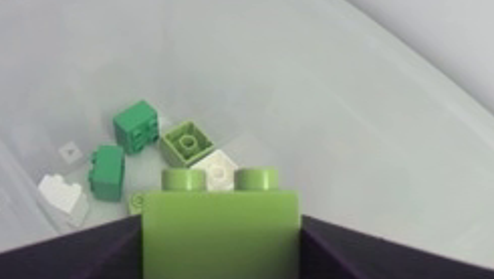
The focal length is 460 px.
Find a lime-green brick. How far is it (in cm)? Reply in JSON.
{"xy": [214, 237], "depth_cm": 9.1}
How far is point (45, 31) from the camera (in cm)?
25.4
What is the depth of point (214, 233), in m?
0.09
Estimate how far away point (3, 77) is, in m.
0.25
